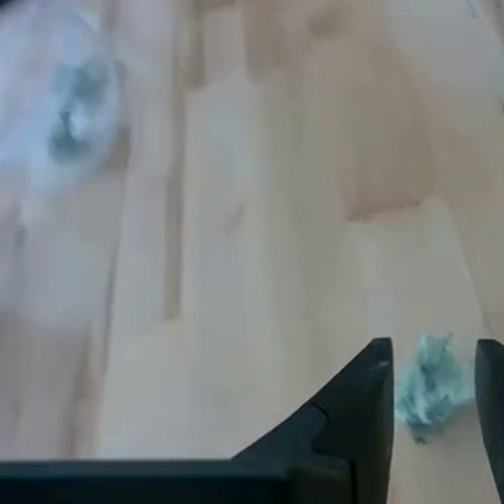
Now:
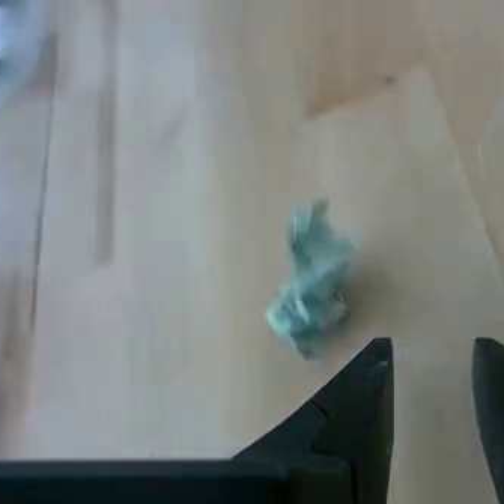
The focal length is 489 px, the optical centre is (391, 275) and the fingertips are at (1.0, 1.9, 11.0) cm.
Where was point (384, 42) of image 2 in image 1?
[411, 172]
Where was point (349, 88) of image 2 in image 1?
[383, 202]
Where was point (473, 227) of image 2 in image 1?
[474, 313]
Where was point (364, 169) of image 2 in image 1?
[394, 266]
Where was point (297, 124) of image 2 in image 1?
[341, 222]
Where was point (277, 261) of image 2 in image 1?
[322, 332]
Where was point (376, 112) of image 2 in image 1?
[404, 225]
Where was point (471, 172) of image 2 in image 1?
[475, 275]
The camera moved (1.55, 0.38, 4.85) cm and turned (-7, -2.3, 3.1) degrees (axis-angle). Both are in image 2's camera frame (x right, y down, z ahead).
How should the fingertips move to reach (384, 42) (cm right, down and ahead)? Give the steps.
Same point in image 1: (411, 172)
Lens distortion: small
Without the rotation = (411, 172) rotated by (7, 2.3, -3.1) degrees = (424, 106)
Disparity in y = 106 - 42 = 64 px
Pixels from centre = 106 - 275 = -169 px
Depth = (focal length * move down - pixels from centre * move ahead) / disparity = (489 * 0.38 - (-169) * 4.85) / 64 = (185.82 - (-819.65)) / 64 = 1005.47 / 64 = 15.7 cm
Right of the camera = (x - centre x) * depth / focal length = (384 - 391) * 15.7 / 489 = -0.2 cm
Down from the camera = (y - centre y) * depth / focal length = (42 - 275) * 15.7 / 489 = -7.5 cm
From the fingertips = (right, down, depth) - fingertips = (-0.2, -7.5, 15.7) - (1.0, 1.9, 11.0) = (-1.2, -9.4, 4.7) cm
Would the fingertips close on that exact spot? no
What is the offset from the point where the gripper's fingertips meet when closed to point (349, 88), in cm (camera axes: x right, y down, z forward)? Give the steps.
Same point in image 1: (383, 202)
Lens distortion: small
Without the rotation = (383, 202) rotated by (7, 2.3, -3.1) degrees = (397, 140)
Disparity in y = 140 - 88 = 52 px
Pixels from centre = 140 - 275 = -135 px
Depth = (focal length * move down - pixels from centre * move ahead) / disparity = (489 * 0.38 - (-135) * 4.85) / 52 = (185.82 - (-654.75)) / 52 = 840.57 / 52 = 16.2 cm
Right of the camera = (x - centre x) * depth / focal length = (349 - 391) * 16.2 / 489 = -1.4 cm
Down from the camera = (y - centre y) * depth / focal length = (88 - 275) * 16.2 / 489 = -6.2 cm
From the fingertips = (right, down, depth) - fingertips = (-1.4, -6.2, 16.2) - (1.0, 1.9, 11.0) = (-2.4, -8.1, 5.2) cm
Would the fingertips close on that exact spot? no
